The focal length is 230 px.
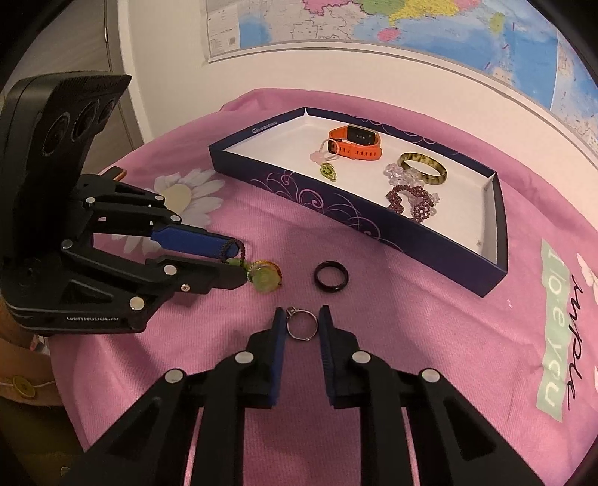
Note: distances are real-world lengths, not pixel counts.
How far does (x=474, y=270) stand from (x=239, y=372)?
14.9 cm

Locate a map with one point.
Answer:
(373,18)

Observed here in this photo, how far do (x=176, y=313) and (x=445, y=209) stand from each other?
244mm

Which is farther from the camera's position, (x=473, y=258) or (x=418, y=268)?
(x=418, y=268)

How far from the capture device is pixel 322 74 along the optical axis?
333 mm

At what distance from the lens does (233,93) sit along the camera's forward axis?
19.02 inches

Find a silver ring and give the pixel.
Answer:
(302, 323)

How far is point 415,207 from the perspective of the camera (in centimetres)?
17.7

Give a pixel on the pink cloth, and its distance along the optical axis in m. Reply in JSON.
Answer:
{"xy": [411, 336], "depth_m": 0.118}

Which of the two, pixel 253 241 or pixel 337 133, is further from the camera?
pixel 337 133

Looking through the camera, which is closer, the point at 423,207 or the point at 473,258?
the point at 473,258

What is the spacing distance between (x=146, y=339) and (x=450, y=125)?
45.0cm

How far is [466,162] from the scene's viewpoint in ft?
0.706

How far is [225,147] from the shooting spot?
0.773 feet

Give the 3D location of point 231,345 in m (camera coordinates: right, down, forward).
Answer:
(-0.039, 0.049, 0.119)

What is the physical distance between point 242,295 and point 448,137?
0.358m

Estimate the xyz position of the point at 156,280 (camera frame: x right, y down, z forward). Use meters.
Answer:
(-0.069, 0.010, 0.093)

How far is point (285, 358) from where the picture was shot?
0.115 m

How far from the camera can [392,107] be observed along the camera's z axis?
29.6 cm

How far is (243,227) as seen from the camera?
7.05 inches

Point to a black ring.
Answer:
[331, 280]
